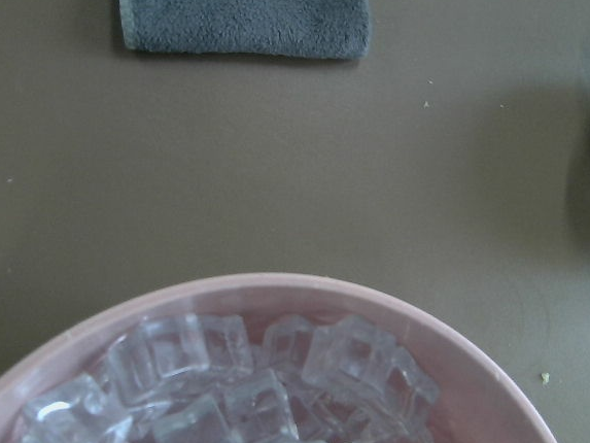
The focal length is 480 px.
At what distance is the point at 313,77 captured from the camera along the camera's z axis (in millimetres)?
249

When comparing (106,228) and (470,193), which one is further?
(470,193)

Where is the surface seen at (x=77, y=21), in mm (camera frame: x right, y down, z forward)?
(-105, -97, 228)

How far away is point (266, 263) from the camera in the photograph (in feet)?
0.763

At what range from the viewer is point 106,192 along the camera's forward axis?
8.71 inches

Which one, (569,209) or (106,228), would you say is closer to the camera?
(106,228)

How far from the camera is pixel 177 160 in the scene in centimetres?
23.0

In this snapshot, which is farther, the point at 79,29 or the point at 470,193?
the point at 470,193

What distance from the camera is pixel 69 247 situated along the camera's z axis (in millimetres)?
215

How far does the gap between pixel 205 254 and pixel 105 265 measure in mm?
45

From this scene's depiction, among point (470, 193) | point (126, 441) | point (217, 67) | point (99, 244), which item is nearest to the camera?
point (126, 441)

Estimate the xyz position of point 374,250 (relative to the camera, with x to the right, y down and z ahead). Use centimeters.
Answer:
(4.1, 1.5, 24.5)

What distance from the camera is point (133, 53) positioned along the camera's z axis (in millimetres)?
231

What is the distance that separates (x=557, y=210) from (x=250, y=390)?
20.5cm

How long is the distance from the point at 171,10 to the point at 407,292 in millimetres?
180

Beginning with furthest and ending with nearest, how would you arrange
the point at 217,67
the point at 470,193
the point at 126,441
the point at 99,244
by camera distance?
the point at 470,193
the point at 217,67
the point at 99,244
the point at 126,441

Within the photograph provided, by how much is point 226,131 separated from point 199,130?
0.013m

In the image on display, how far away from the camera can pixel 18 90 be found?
0.218m

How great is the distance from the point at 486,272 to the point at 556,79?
0.125 meters

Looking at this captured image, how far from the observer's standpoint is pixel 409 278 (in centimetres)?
24.7

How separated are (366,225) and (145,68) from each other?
0.135 meters

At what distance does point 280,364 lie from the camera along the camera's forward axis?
167 mm

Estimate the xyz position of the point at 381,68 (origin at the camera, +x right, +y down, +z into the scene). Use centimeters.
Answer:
(4.7, -8.3, 25.9)
